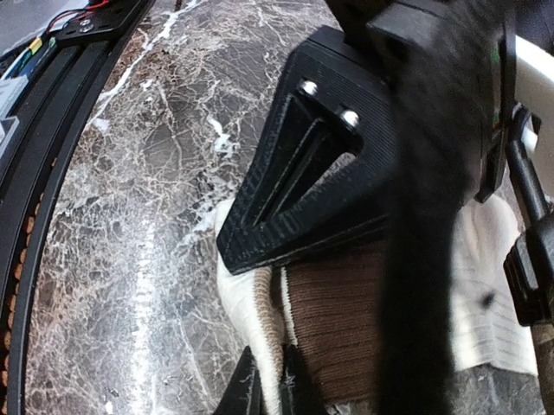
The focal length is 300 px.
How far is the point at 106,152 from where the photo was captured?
0.139 metres

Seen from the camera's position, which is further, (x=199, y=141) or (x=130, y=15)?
(x=130, y=15)

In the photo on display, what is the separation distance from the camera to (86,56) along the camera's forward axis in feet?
0.609

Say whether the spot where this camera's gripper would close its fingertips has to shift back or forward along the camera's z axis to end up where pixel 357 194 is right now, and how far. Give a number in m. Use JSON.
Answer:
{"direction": "back", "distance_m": 0.024}

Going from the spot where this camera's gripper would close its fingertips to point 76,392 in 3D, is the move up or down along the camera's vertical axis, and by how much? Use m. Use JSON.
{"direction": "down", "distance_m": 0.019}

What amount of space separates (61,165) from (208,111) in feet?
0.288

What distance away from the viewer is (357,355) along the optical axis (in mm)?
99

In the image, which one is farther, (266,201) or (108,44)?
(108,44)

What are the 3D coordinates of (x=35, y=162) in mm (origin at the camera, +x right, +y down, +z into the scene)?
(-134, -26, 132)

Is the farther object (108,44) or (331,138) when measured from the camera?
(108,44)

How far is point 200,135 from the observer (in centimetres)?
14.9

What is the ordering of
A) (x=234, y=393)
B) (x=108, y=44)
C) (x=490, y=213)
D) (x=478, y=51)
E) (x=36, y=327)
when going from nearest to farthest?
(x=478, y=51) < (x=234, y=393) < (x=36, y=327) < (x=490, y=213) < (x=108, y=44)

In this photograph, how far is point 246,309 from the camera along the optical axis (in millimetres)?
93

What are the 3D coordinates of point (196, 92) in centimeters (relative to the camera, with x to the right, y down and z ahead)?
(-4.4, -7.0, 16.7)

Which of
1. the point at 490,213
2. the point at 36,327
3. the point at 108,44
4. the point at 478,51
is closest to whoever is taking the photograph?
the point at 478,51

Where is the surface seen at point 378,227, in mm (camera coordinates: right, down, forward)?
(32, 6, 83)

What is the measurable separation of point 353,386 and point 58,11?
0.434 m

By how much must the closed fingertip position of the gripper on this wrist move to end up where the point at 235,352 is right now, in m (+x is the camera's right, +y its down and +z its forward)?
(-0.012, 0.001, 0.006)

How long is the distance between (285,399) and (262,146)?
0.253ft

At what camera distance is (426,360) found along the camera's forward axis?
0.325ft

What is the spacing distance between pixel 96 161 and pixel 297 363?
13.4 cm

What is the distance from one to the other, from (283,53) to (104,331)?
0.676ft

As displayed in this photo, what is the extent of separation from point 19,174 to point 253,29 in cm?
20.3

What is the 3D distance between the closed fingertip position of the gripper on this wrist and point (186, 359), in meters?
0.031

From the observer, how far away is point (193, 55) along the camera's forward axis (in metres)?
0.189

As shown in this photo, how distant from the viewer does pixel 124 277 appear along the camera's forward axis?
109 mm

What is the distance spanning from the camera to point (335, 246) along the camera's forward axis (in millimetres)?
92
